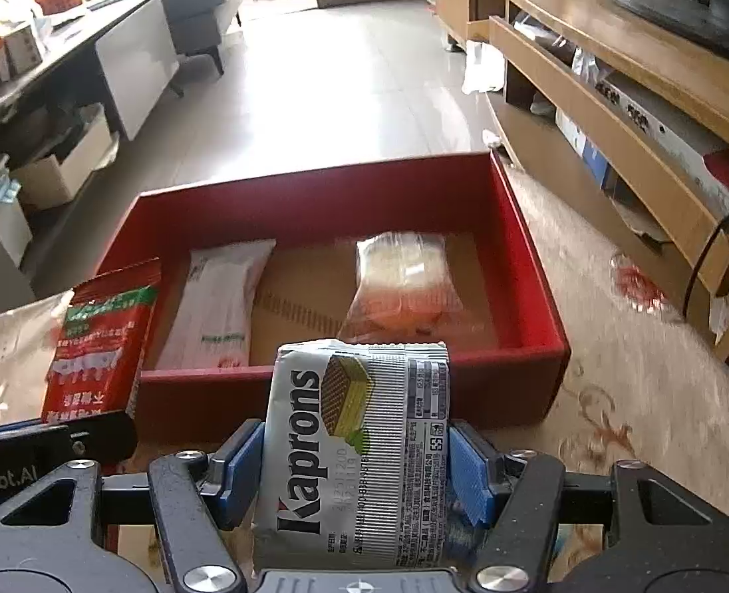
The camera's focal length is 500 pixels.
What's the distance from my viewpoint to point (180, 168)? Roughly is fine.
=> Around 110 centimeters
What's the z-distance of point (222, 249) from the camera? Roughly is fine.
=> Around 36 centimeters
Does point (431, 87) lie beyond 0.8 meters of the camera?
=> Yes
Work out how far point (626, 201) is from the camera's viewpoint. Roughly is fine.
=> Around 63 centimeters
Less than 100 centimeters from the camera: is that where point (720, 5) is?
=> Yes
